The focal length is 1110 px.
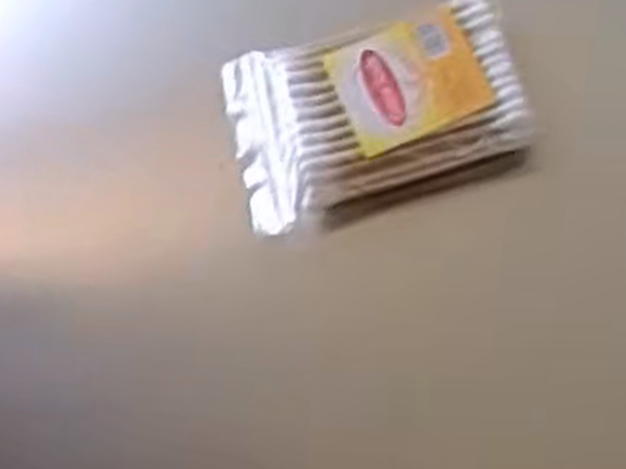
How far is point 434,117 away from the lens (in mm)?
340

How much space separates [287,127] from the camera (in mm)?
353

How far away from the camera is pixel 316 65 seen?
355mm

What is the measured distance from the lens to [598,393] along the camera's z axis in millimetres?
704

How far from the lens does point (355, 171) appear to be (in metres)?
0.339

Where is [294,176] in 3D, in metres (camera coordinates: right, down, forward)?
(-0.005, -0.018, 0.346)

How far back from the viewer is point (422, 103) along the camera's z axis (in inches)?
13.52

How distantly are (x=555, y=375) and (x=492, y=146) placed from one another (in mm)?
405

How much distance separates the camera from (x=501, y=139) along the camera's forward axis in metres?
0.334

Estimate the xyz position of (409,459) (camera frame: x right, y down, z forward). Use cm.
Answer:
(6.2, 14.6, 71.2)

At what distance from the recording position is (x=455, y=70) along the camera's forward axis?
344 mm

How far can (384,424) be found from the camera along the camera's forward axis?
0.711 meters

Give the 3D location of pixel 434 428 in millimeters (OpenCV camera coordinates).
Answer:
(79, 126, 715)
